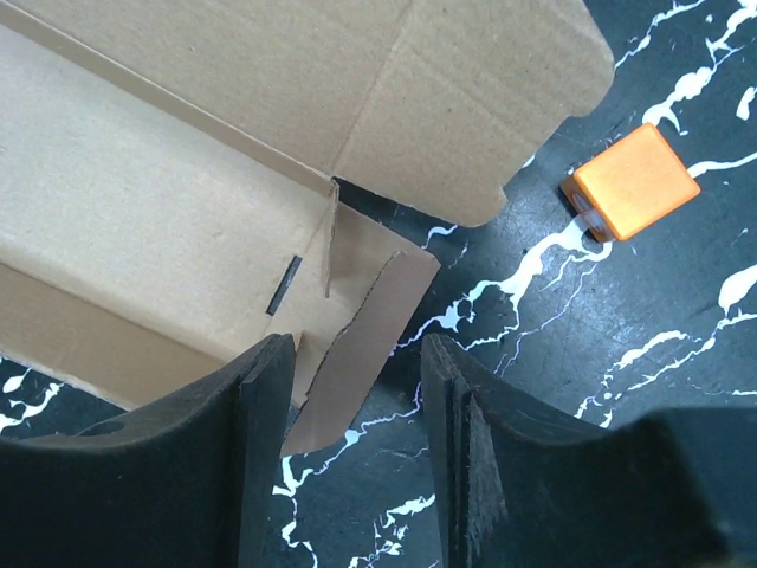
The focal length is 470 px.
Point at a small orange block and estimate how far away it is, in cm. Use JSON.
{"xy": [636, 182], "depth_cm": 14.9}
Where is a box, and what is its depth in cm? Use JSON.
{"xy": [172, 160], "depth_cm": 19.6}
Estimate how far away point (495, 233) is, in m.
0.188
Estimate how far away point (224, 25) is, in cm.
12.3
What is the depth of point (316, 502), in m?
0.214
